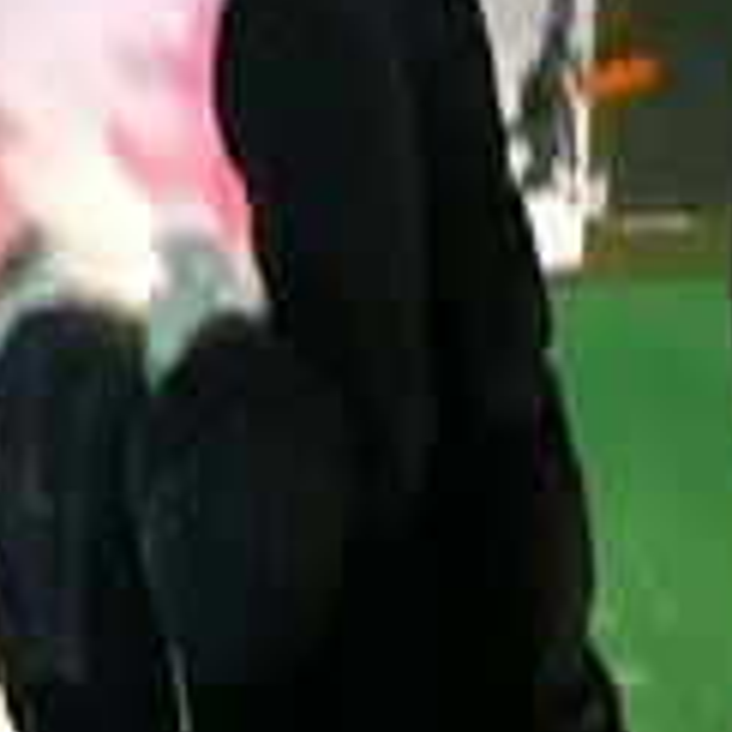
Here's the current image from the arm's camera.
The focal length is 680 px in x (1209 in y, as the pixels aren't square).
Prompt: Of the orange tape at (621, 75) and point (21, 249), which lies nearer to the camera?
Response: The orange tape at (621, 75)

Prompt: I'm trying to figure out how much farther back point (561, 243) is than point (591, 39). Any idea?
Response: 16.4 centimetres

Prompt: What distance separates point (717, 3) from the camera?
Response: 13.8 centimetres

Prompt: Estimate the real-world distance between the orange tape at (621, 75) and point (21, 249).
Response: 24.7 centimetres

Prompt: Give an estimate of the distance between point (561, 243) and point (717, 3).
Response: 17.6 centimetres

